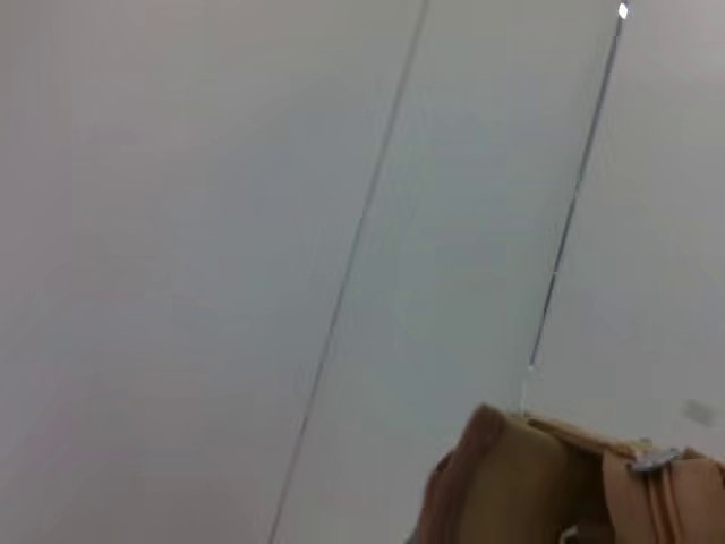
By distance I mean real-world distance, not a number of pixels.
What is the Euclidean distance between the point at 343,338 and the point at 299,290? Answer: 2.9 inches or so.
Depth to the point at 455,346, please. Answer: Around 28.7 inches.
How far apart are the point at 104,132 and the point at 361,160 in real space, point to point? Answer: Somewhere around 9.0 inches.
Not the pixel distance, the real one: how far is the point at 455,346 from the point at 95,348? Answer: Looks like 16.4 inches.
